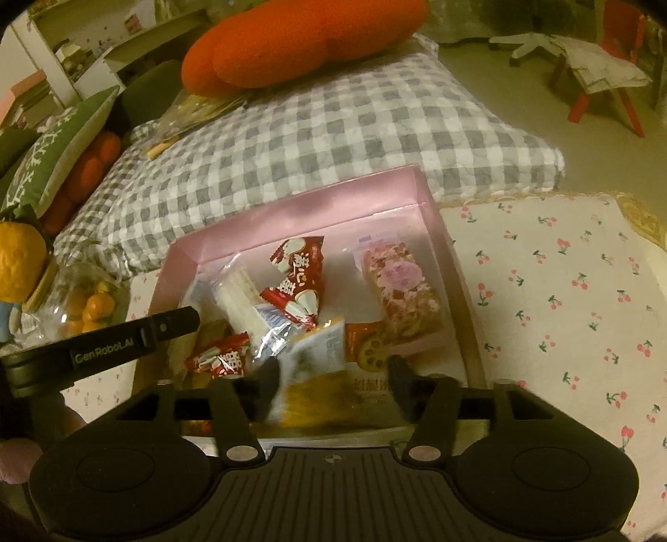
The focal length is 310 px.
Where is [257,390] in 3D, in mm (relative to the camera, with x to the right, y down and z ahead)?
(-27, 36, 103)

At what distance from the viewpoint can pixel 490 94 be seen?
916 millimetres

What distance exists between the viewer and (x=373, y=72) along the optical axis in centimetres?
31.1

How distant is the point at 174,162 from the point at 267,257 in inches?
8.09

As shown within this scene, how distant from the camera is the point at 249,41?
25.4cm

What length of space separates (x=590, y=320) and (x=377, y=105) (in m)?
0.260

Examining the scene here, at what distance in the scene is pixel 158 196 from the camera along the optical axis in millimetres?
315

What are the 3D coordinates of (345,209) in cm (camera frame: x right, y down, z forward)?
(1.0, -6.9, 27.0)

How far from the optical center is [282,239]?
29.5 centimetres

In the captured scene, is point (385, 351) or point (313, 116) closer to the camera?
point (385, 351)

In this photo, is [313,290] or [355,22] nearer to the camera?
[313,290]

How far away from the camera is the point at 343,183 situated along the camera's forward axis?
0.248 metres

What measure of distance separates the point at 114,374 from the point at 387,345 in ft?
1.027

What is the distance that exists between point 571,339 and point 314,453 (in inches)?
7.81

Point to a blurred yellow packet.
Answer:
(316, 376)

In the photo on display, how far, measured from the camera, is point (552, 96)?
0.817 meters

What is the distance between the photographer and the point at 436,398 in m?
0.083

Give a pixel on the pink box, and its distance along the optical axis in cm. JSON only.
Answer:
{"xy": [417, 183], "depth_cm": 23.8}

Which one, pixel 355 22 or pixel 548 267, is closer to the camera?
pixel 548 267
